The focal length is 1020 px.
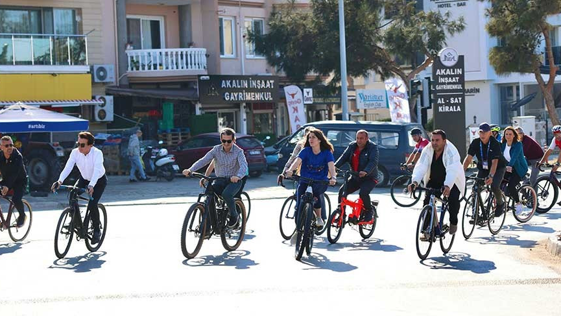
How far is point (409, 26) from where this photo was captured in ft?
131

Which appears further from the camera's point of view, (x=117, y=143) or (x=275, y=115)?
(x=275, y=115)

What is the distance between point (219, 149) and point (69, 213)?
90.8 inches

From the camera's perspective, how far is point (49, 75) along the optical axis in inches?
1380

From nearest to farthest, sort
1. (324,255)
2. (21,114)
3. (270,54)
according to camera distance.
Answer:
(324,255) < (21,114) < (270,54)

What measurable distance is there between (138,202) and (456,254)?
1319cm

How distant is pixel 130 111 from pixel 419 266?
27.0 m

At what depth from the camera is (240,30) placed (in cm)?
4099

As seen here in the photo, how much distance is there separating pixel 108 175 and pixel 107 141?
1232 millimetres

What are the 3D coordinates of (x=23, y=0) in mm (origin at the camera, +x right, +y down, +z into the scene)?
(-8917, -5441, 36082)

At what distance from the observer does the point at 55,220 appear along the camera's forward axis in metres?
21.4

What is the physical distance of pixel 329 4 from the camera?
130 feet

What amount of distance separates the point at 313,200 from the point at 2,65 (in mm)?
23119

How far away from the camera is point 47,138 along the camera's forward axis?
110ft

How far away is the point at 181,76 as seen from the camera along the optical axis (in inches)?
1520

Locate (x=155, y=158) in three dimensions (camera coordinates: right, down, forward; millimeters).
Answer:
(-3965, 22, 32720)

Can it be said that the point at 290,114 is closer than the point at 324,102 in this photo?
Yes

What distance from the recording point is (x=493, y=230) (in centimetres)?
1613

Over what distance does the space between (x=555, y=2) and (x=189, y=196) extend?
19.5 metres

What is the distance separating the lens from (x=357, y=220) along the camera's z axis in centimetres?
1538

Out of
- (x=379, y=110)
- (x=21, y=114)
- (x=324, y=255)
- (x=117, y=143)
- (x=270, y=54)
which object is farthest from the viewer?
(x=379, y=110)

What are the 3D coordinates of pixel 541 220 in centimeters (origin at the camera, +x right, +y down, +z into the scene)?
(459, 111, 1781)

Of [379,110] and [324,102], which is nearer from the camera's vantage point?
[324,102]
